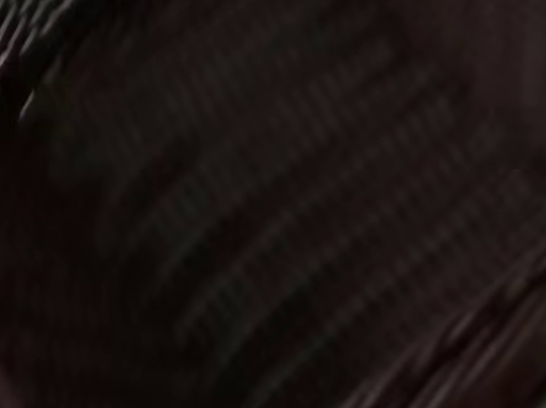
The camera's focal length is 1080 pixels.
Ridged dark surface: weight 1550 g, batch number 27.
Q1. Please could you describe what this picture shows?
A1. It is a very dark, blurry close-up of a blackish surface with slanting bands and fine ridges, with a lighter ridged patch in the top left corner and brownish ridges at the bottom right.

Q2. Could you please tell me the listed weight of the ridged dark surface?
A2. Its listed weight is 1550 g.

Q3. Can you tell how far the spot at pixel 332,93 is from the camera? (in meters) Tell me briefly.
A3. Depth: 0.417m.

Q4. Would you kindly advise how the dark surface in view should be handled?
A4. It's best to approach it slowly and touch it gently, since the view is too dark and blurry to tell what it's made of.

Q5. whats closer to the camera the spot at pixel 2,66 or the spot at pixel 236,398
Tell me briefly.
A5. Should be the spot at pixel 236,398.

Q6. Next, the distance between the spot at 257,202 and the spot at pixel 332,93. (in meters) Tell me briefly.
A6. 0.053m

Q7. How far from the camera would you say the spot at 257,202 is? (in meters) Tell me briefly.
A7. That's 0.402m.

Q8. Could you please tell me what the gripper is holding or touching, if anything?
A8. I can't make out a gripper or anything being held in this dark, blurry photo.

